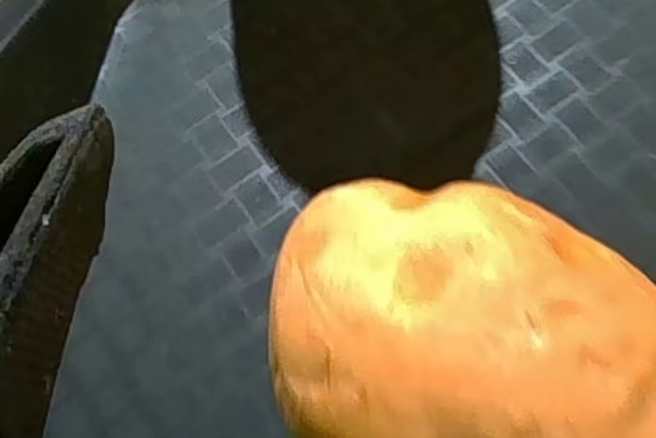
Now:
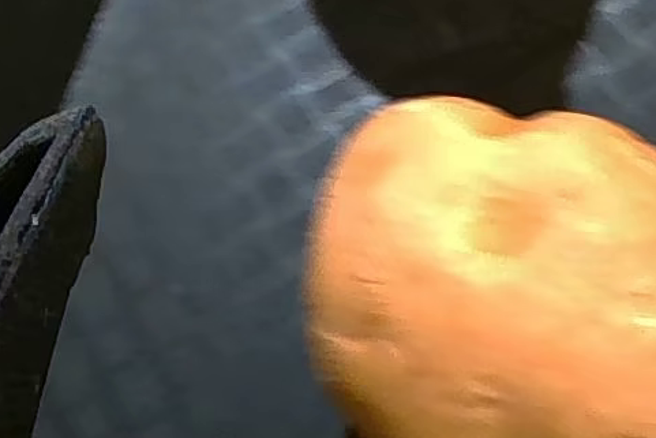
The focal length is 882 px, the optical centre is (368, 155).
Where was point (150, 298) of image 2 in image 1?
[139, 359]
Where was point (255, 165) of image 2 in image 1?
[227, 238]
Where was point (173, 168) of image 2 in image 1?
[154, 245]
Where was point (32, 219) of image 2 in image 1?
on the gripper
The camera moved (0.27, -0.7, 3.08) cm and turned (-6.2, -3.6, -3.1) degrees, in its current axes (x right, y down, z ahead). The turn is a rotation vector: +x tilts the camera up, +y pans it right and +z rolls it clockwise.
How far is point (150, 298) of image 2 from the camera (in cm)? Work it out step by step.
In image 1: (139, 359)
Lens distortion: small
Corrected for the turn = (139, 359) rotated by (6.2, 3.6, 3.1) degrees = (193, 248)
Shift in y = 248 - 298 = -50 px
Pixels from centre = 248 - 155 = 93 px
Depth = (focal length * move down - pixels from centre * move ahead) / shift = (882 * (-0.7) - 93 * 3.08) / (-50) = (-617.4 - 286.44) / (-50) = -903.84 / (-50) = 18.1 cm
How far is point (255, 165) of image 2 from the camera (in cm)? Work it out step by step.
In image 1: (227, 238)
Lens distortion: small
Corrected for the turn = (227, 238) rotated by (6.2, 3.6, 3.1) degrees = (282, 136)
Shift in y = 136 - 165 = -29 px
Pixels from centre = 136 - 155 = -19 px
Depth = (focal length * move down - pixels from centre * move ahead) / shift = (882 * (-0.7) - (-19) * 3.08) / (-29) = (-617.4 - (-58.52)) / (-29) = -558.88 / (-29) = 19.3 cm
